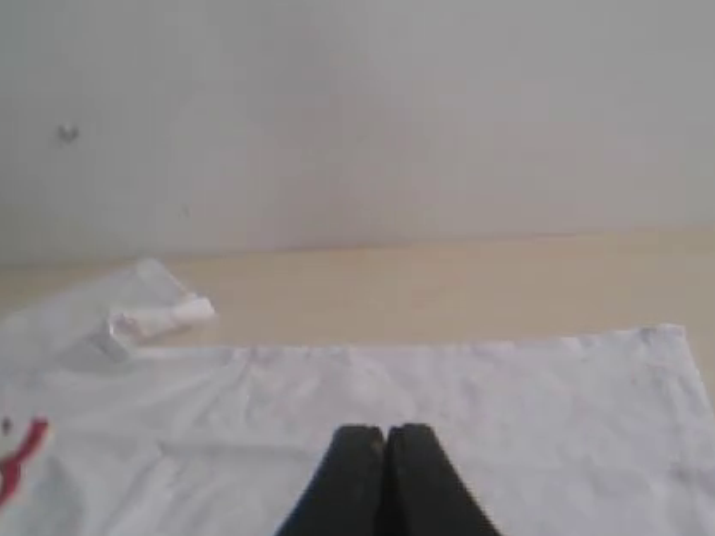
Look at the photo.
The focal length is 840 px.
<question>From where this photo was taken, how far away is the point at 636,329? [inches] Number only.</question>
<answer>21.3</answer>
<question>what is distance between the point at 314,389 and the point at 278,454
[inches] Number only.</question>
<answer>2.5</answer>
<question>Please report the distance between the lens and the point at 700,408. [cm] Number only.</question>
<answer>46.1</answer>
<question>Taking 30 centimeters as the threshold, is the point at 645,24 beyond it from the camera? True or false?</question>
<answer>True</answer>
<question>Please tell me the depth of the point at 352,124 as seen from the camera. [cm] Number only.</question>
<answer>68.4</answer>
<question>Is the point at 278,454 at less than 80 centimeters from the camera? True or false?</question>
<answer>True</answer>
